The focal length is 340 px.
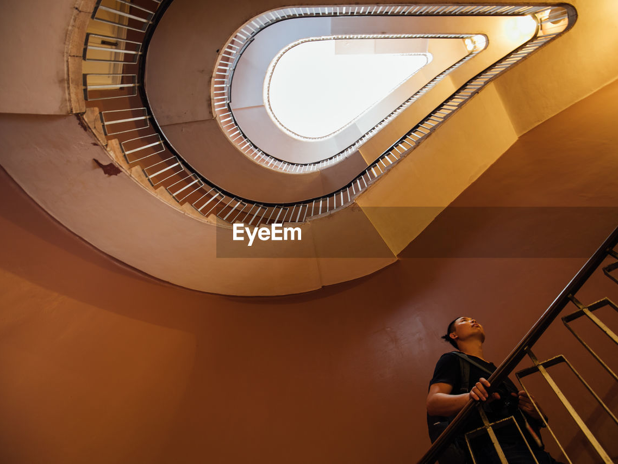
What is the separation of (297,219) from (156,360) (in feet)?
8.76

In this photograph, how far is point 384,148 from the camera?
8.36m

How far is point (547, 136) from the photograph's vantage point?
13.9ft

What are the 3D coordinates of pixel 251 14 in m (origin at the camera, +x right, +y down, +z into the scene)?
(-0.90, -3.41, 5.34)

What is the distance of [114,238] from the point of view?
4083 mm

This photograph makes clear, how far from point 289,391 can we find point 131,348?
6.90 feet

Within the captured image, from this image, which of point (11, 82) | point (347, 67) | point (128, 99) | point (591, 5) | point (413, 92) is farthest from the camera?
point (347, 67)

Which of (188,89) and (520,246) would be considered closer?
(520,246)

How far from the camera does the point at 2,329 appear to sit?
3.80 metres

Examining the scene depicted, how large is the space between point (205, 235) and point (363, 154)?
5245 mm

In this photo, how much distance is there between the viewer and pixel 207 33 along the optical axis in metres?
5.63

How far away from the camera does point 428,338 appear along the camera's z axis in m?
4.52

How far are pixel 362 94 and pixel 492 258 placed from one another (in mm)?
13639

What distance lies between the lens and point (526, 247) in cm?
438

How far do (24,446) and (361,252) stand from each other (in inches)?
178

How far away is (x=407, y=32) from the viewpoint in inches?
297

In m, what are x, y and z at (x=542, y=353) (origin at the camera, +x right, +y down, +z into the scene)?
(2.84, 1.48, 3.99)

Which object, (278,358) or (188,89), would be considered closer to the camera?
(278,358)

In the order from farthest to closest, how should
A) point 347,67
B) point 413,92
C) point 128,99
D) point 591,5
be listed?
point 347,67, point 413,92, point 128,99, point 591,5

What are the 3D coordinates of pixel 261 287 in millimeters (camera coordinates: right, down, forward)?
(-672, 797, 4867)

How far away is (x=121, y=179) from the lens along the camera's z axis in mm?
3618

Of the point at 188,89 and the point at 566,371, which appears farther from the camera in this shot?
the point at 188,89

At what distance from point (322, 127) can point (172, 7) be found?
10.5 metres
